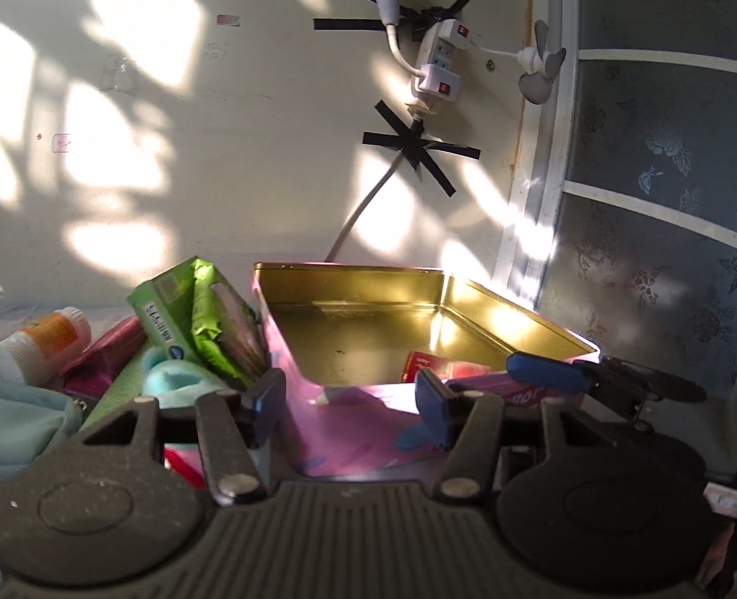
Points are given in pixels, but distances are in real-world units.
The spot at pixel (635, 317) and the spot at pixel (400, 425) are 513 mm apart.
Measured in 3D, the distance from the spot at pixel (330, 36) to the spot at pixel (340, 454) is 500 mm.
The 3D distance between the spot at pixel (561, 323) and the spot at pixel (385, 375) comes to 451 mm.
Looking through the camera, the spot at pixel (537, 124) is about 602 mm away.
